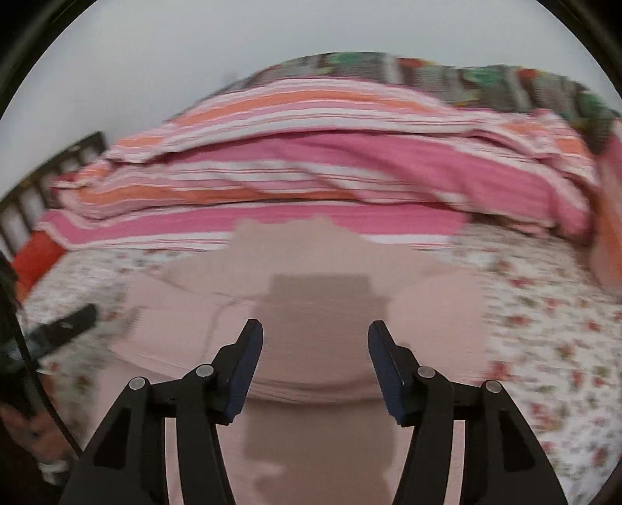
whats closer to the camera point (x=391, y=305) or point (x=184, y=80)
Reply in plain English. The nearer one is point (x=391, y=305).
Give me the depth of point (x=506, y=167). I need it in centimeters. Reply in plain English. Its depth is about 24.6 cm.
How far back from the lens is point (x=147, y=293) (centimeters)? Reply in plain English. The camera is 28.0 cm from point (x=147, y=293).
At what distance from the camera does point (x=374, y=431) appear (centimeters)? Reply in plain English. Around 13.3 cm.
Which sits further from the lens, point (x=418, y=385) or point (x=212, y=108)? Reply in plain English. Point (x=212, y=108) is further.
